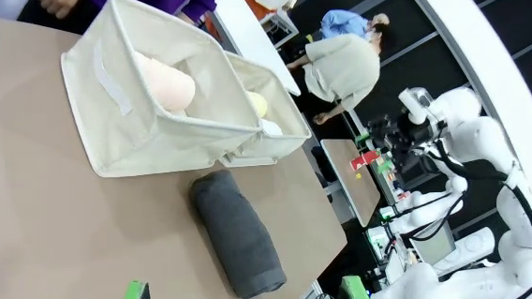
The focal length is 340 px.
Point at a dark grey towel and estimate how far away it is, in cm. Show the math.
Position in the image: (238, 234)
Edges: (210, 174), (265, 291)
Size in the image = sqrt((265 - 210)^2 + (291 - 174)^2) = 129 px
Real size ≈ 19.7 cm
Distance from the camera = focal length * real size / size in the image = 340 * 19.7 / 129 = 51.9 cm
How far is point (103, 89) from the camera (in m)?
0.41
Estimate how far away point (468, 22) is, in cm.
307.8
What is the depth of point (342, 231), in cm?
113.1
